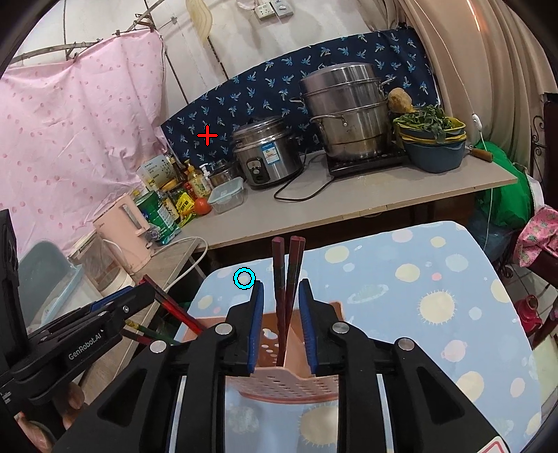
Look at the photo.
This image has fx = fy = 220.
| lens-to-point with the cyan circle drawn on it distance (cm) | 51.6 |
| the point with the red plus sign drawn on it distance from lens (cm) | 104.0 |
